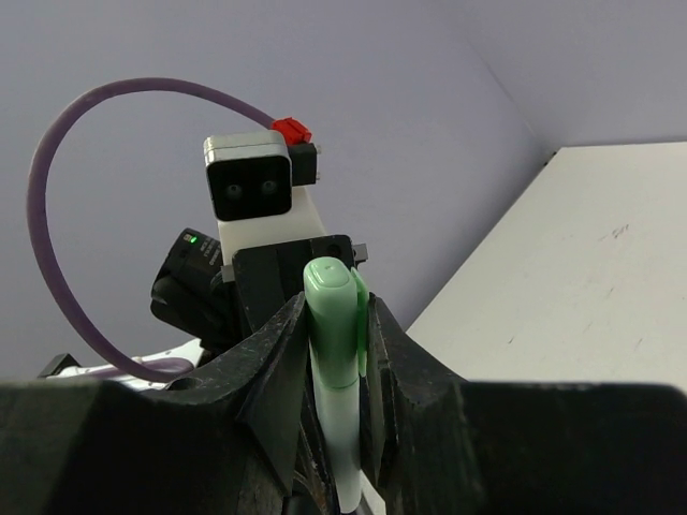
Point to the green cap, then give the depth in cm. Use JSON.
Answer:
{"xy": [336, 317], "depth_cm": 12.9}

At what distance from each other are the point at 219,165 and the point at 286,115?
1.768 ft

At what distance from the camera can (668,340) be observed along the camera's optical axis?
447 mm

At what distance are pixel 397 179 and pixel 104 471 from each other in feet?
2.555

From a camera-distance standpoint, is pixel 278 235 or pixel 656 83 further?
pixel 656 83

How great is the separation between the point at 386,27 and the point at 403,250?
0.400 m

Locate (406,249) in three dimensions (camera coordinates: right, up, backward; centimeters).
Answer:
(10.5, 1.1, -82.3)

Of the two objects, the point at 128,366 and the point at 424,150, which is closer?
the point at 128,366

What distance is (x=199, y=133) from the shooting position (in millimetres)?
668

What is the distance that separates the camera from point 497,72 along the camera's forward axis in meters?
0.793

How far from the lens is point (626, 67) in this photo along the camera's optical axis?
1.926ft

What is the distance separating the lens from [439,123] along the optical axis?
79.6 cm

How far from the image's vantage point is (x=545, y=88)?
0.734 meters

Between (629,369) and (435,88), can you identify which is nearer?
(629,369)

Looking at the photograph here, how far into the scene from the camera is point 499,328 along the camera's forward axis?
633 millimetres

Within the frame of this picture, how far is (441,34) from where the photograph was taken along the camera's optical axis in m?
0.765

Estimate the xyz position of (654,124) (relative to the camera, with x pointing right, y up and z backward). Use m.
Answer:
(0.457, 0.197, -0.631)

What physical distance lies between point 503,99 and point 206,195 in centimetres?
59.5
